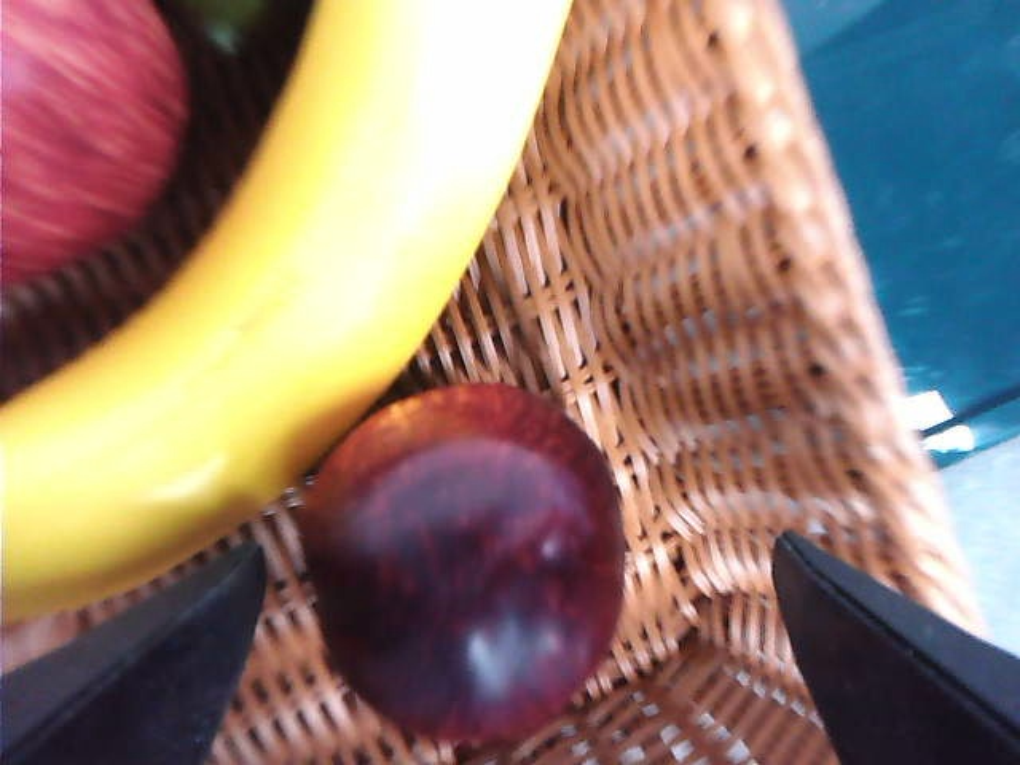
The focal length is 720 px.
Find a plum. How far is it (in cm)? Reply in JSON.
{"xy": [464, 558], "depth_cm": 11.1}
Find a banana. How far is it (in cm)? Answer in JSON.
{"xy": [289, 319], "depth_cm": 12.0}
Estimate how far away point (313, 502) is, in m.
0.121
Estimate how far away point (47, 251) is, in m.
0.117
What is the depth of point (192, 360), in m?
0.121
